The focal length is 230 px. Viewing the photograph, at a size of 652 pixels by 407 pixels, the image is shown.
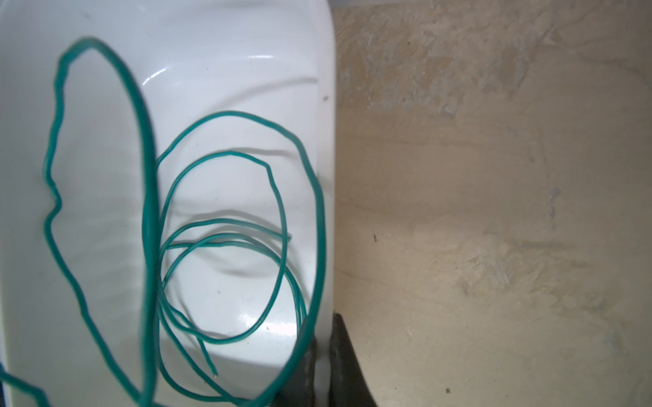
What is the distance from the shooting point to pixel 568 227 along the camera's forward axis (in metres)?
0.144

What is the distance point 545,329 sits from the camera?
5.58 inches

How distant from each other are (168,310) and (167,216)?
60 mm

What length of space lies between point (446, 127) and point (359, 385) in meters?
0.154

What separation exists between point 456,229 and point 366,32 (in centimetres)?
14.7

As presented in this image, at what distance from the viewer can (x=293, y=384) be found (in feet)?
0.203

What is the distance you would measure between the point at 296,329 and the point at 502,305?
0.133 metres

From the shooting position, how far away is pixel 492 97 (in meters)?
0.155

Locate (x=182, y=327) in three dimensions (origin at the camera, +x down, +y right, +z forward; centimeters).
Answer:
(8.1, -9.5, 15.5)

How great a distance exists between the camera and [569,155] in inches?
5.76

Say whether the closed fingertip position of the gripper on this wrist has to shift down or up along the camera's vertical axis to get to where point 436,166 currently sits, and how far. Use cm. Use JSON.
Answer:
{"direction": "up", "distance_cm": 7.2}

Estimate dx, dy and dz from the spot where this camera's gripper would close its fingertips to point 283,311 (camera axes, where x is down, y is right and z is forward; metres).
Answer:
(0.017, -0.025, 0.056)

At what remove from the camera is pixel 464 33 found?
0.526 feet

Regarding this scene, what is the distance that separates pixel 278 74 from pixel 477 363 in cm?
21.4

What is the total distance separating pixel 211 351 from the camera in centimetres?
15.3

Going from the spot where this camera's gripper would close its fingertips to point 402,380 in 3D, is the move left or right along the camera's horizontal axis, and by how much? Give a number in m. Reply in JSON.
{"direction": "right", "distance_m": 0.054}

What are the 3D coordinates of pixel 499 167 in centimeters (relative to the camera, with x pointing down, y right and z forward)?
(-2.1, 11.7, 15.1)

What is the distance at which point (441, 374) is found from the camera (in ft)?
0.484

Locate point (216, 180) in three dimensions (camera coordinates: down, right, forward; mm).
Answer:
(-13, -71, 153)

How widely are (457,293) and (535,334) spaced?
4.9 cm

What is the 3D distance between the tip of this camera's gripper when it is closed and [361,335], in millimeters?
76

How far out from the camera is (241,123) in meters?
0.150
